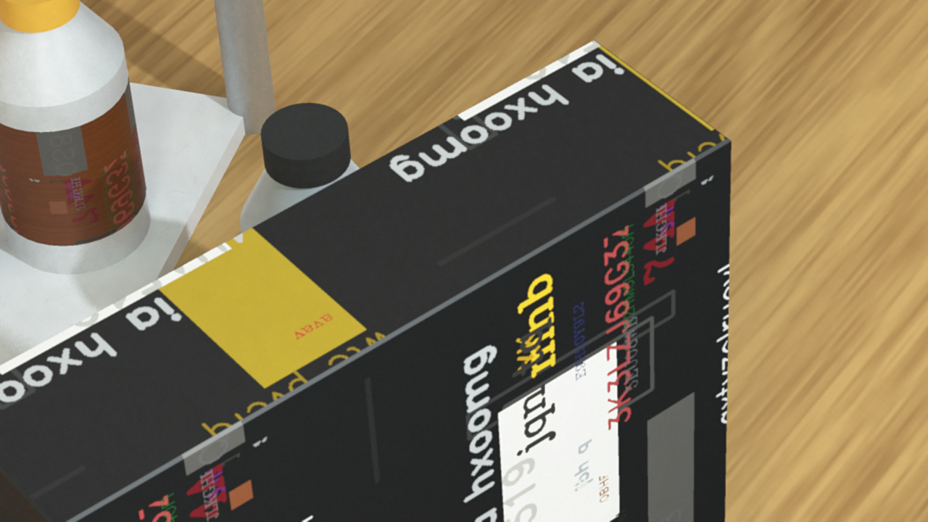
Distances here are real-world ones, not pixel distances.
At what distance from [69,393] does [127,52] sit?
556 millimetres

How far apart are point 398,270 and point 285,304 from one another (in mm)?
30

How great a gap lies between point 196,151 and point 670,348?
1.397ft

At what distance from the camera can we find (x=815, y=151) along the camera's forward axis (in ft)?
3.997

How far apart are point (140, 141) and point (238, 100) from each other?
1.69 inches

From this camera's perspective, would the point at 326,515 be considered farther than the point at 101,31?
No

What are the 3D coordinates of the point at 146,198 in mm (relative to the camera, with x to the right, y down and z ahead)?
(-123, -24, 1183)

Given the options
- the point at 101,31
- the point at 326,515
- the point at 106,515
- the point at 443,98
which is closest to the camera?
the point at 106,515

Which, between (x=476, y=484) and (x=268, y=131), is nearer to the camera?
(x=476, y=484)

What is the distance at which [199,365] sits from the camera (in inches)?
29.45

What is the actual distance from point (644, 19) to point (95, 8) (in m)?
0.235

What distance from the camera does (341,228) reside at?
2.566 feet

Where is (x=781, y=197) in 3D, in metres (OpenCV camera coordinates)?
(0.125, -0.025, 1.200)

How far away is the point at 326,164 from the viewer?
103.8cm

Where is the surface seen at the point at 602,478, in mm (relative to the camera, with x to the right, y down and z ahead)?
(38, 60, 848)

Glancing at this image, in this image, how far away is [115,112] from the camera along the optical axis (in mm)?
1135

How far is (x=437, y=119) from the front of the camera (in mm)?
1244

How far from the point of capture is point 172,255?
3.878 feet

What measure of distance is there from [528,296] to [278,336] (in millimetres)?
68

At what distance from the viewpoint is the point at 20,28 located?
1.108 metres

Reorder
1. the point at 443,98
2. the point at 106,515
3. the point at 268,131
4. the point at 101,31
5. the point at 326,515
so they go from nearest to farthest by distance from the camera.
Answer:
the point at 106,515 → the point at 326,515 → the point at 268,131 → the point at 101,31 → the point at 443,98

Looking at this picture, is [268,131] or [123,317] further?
[268,131]

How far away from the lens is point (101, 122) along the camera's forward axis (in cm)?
113.1
